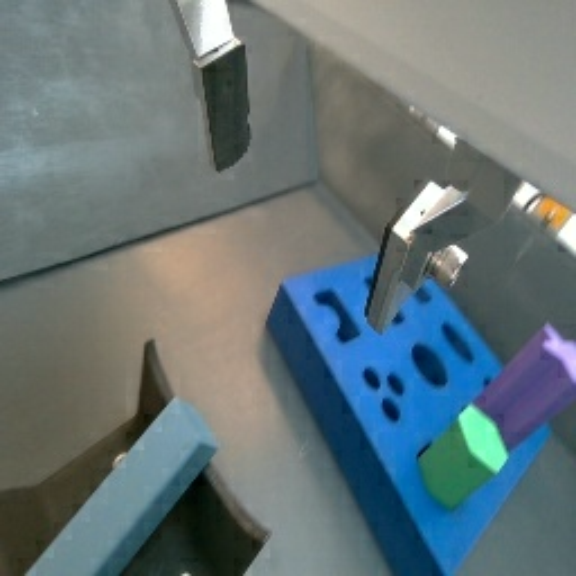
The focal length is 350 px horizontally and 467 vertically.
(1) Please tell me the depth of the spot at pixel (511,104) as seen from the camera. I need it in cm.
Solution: 6.1 centimeters
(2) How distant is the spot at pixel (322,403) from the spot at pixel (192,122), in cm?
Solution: 29.5 centimeters
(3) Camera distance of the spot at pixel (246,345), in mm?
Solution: 361 millimeters
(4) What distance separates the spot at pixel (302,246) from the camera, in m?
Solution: 0.491 meters
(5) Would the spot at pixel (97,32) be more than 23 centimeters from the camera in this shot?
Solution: yes
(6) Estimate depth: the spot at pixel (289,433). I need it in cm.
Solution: 32.3 centimeters
